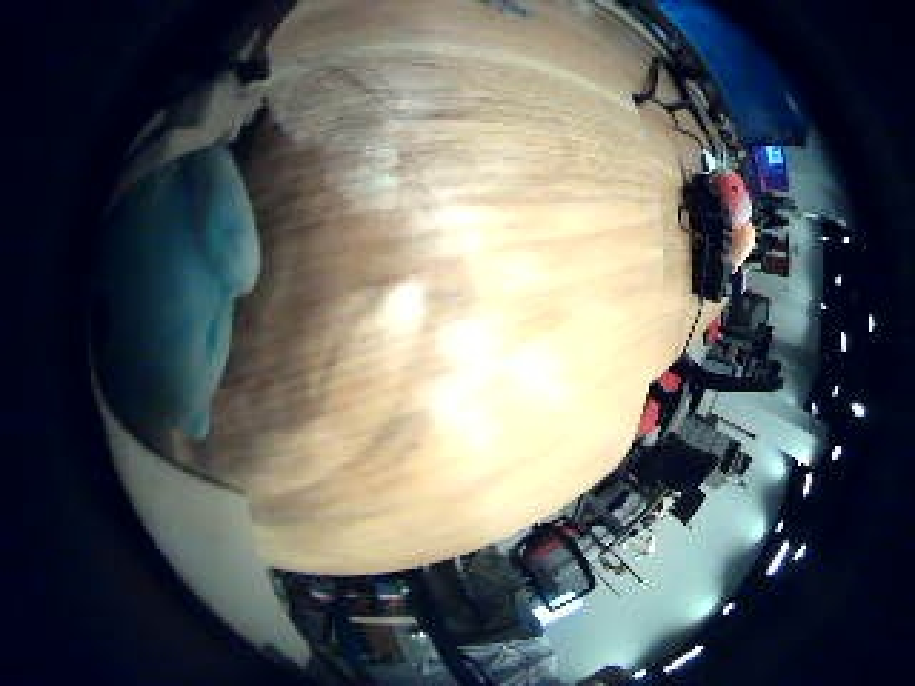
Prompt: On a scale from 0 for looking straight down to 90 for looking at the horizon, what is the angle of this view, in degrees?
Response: 25

